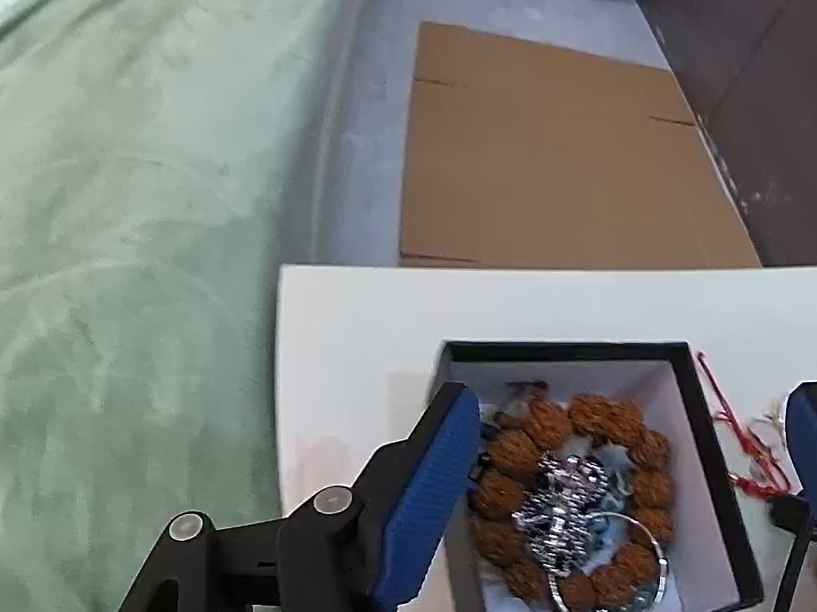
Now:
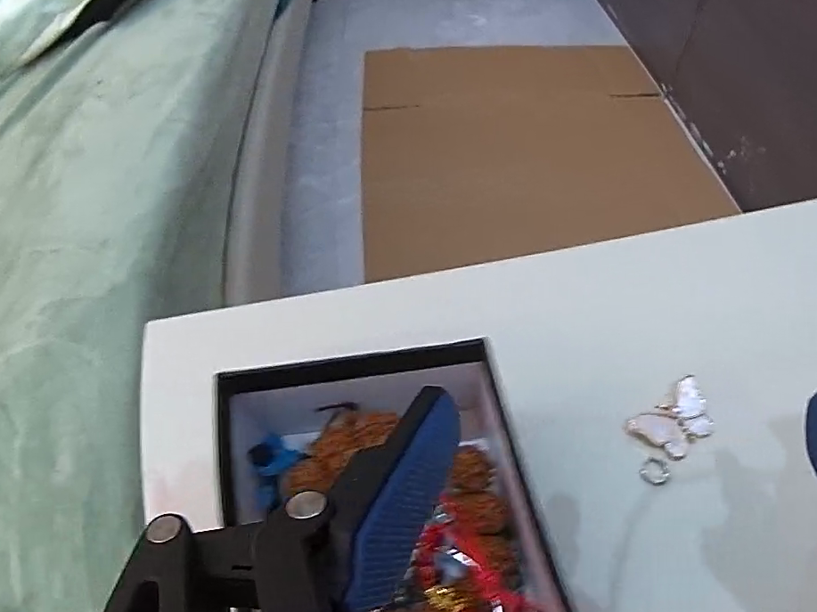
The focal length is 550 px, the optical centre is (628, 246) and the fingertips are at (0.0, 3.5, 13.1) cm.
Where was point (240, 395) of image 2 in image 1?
[456, 363]
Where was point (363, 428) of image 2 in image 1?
[558, 406]
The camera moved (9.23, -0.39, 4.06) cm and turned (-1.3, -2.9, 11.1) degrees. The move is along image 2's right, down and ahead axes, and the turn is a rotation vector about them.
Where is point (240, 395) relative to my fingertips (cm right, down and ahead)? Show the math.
In image 1: (456, 363)
Lens distortion: too large to triangulate
Depth ≈ 15.3 cm
Right of the camera ≈ -13.7 cm
Down from the camera ≈ 5.3 cm
Offset = (right, down, depth) - fingertips = (-13.7, 5.3, 15.3) - (0.0, 3.5, 13.1) = (-13.7, 1.8, 2.2) cm
Between the fingers? no
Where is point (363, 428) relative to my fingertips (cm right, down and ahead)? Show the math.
In image 1: (558, 406)
Lens distortion: too large to triangulate
Depth ≈ 16.8 cm
Right of the camera ≈ -9.2 cm
Down from the camera ≈ 6.3 cm
Offset = (right, down, depth) - fingertips = (-9.2, 6.3, 16.8) - (0.0, 3.5, 13.1) = (-9.2, 2.8, 3.7) cm
Between the fingers? no
